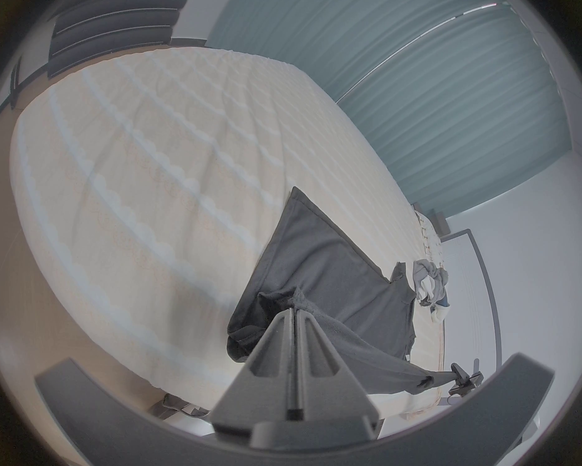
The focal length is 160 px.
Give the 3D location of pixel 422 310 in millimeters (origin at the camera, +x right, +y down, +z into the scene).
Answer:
(639, 378, 602)

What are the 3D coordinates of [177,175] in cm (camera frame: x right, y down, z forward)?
(-14.0, -7.0, 16.8)

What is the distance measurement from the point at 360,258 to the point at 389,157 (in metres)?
1.527

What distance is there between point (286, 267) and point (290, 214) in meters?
0.088

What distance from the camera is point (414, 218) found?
1151mm

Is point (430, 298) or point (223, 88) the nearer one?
point (223, 88)

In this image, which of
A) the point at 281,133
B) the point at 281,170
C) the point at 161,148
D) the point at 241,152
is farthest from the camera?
the point at 281,133

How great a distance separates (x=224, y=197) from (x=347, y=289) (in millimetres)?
262

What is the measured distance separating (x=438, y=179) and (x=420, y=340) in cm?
163.4

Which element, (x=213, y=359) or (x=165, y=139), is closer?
(x=213, y=359)

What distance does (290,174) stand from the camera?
0.996 feet

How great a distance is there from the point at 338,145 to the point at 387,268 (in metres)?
0.466

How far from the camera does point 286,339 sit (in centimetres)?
6.5

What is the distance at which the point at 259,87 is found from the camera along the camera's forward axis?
36.8 cm

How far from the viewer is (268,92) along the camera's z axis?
1.264 feet

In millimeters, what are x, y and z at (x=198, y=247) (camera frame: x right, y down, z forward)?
(-102, 16, 164)

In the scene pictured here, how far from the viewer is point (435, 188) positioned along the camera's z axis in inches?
53.45

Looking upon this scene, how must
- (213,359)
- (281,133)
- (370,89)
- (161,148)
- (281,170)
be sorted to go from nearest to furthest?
1. (213,359)
2. (161,148)
3. (281,170)
4. (281,133)
5. (370,89)

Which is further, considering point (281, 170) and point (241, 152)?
point (281, 170)

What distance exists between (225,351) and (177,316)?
63 millimetres

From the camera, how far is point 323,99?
0.758 m

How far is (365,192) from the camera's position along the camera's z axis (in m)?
0.541

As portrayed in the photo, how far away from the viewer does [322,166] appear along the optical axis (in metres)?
0.400
